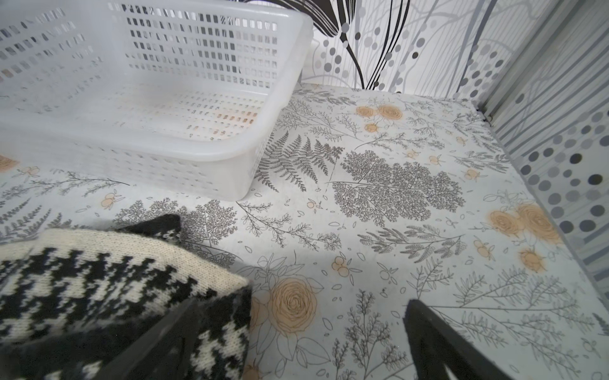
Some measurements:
Question: fingertip offset to the basket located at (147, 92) in gripper frame?
Answer: 247 millimetres left, 66 millimetres up and 300 millimetres forward in the hand's frame.

